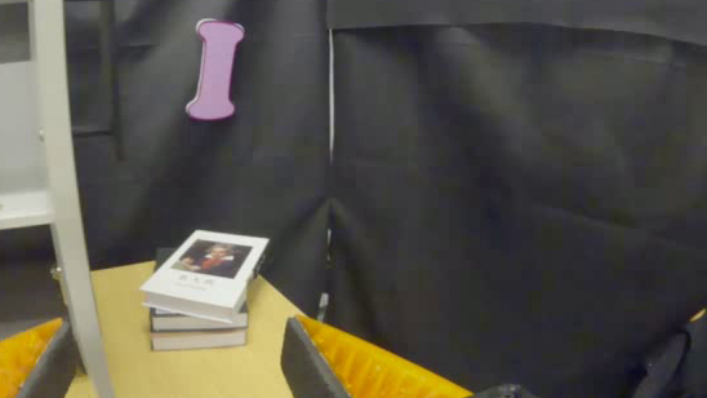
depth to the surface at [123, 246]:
94.9 centimeters.
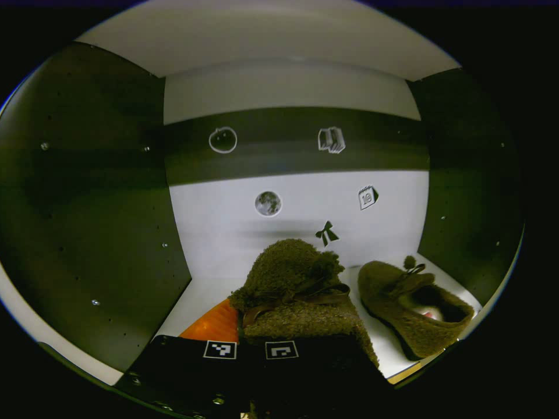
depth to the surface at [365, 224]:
28.4 centimeters.
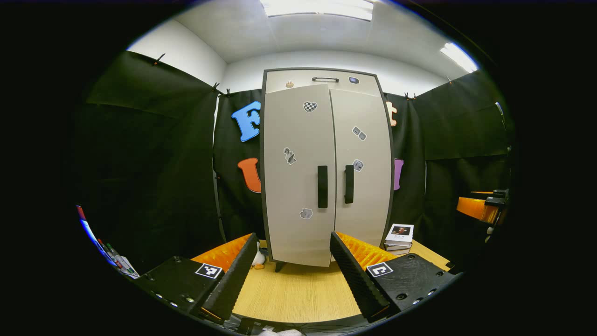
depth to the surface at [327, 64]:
138.0 centimeters.
